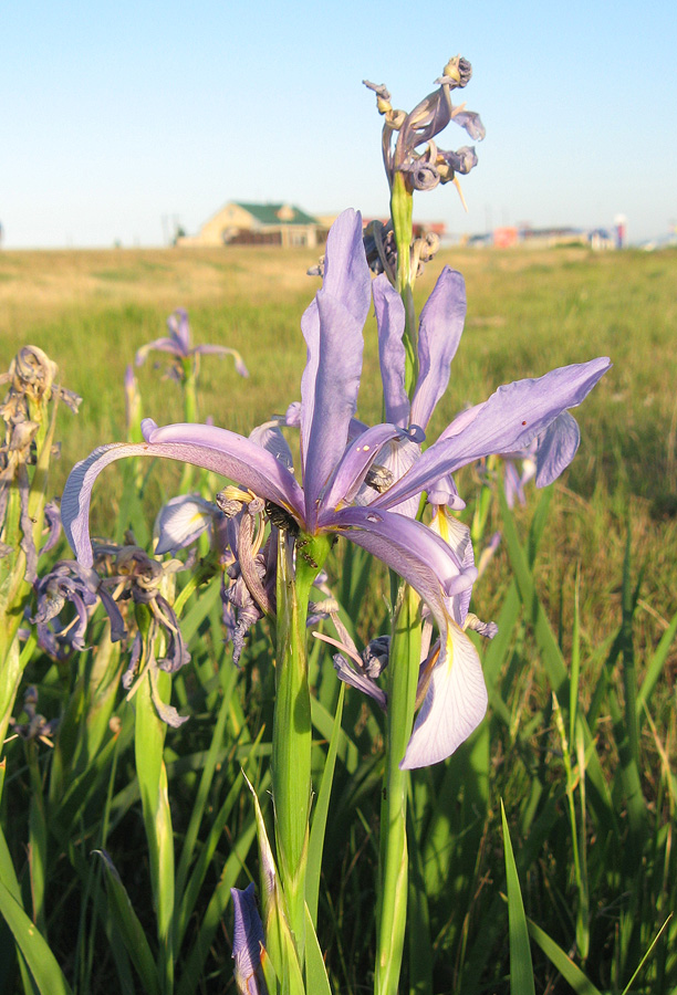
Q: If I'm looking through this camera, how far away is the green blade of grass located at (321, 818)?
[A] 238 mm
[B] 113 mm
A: A
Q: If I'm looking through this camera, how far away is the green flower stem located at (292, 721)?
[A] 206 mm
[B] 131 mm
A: A
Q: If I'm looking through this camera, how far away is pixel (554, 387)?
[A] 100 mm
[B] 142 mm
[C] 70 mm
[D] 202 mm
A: D
